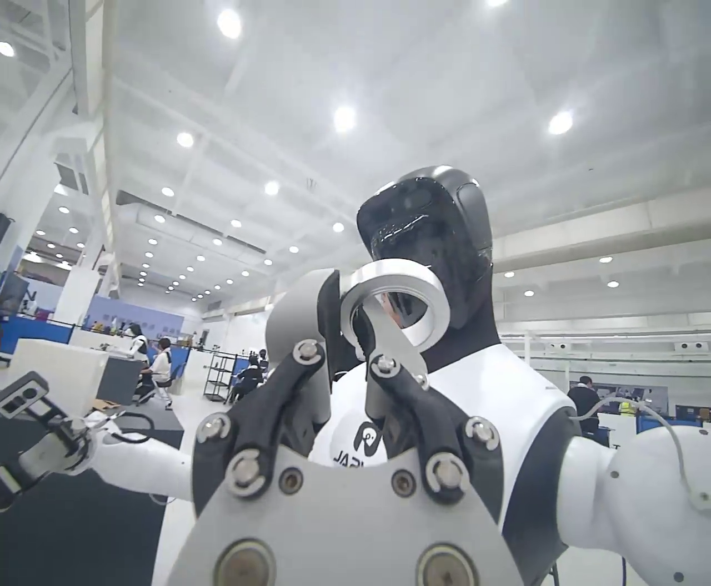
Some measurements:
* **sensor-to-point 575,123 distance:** 3.67 metres
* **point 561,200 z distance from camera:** 4.89 metres
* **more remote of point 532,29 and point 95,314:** point 95,314
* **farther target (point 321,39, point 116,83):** point 116,83
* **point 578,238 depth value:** 4.99 metres
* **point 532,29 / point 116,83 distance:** 5.83 metres
